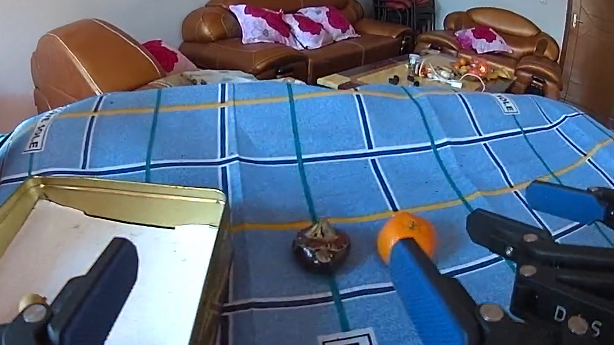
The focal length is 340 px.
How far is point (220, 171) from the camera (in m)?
0.33
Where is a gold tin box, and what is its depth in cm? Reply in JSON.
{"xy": [210, 270], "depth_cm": 18.4}
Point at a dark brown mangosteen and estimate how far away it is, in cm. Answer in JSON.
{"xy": [321, 248], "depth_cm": 23.3}
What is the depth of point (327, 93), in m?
0.38
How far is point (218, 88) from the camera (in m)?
0.40
